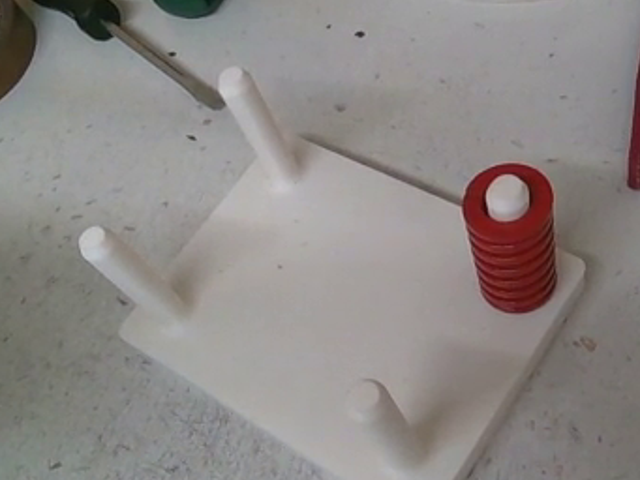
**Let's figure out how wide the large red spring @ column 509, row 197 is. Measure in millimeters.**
Approx. 28 millimeters

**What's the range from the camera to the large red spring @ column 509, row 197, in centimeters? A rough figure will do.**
Approx. 23 centimeters

